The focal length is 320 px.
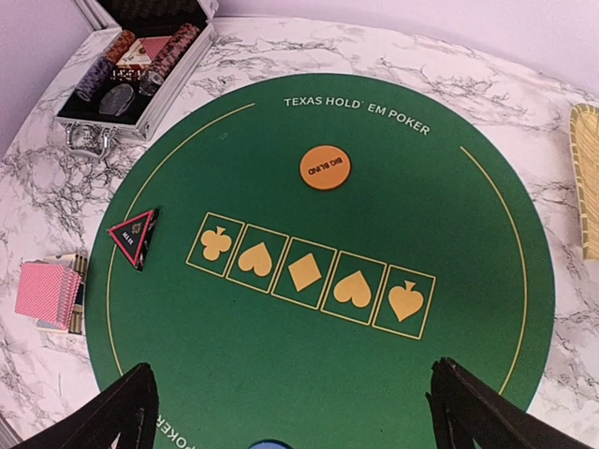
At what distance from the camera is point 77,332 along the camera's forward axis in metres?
0.286

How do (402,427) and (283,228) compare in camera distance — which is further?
(283,228)

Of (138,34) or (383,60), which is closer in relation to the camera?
(383,60)

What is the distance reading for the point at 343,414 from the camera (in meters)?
0.228

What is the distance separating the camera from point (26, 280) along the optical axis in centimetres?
28.7

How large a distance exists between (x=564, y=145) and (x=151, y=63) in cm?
53.9

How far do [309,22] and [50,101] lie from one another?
0.505 metres

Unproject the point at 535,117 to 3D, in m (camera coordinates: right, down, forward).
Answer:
(0.298, -0.128, 0.302)

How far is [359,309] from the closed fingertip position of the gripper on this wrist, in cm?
17.6

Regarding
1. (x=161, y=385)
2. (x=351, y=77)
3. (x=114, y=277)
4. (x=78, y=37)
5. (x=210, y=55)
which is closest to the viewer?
(x=161, y=385)

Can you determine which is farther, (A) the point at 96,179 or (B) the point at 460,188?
(A) the point at 96,179

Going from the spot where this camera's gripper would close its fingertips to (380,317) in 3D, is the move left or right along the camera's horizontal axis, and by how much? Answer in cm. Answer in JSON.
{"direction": "right", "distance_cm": 7.2}

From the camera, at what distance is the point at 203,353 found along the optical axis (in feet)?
0.869

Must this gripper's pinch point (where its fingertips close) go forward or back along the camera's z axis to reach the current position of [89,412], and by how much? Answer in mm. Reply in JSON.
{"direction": "back", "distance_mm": 33}

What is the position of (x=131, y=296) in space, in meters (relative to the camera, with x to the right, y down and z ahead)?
(-0.163, 0.076, 0.296)

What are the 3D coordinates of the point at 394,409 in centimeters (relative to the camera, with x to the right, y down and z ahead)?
(8.3, 15.1, 22.3)

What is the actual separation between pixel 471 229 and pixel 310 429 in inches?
8.89

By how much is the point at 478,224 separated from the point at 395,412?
0.600 feet

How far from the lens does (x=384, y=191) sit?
29.5 cm

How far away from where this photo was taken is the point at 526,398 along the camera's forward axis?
0.201 meters

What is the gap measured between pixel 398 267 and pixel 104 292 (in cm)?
29.8

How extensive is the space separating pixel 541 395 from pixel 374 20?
499 mm

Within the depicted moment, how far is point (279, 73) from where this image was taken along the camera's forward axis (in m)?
0.379

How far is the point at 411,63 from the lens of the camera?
1.170ft

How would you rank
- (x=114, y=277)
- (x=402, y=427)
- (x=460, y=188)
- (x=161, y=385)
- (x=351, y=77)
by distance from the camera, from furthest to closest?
(x=351, y=77), (x=114, y=277), (x=460, y=188), (x=161, y=385), (x=402, y=427)

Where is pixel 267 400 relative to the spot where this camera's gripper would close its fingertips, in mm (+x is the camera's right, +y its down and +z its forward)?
(-22, 97, 148)

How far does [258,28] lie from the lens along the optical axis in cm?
42.7
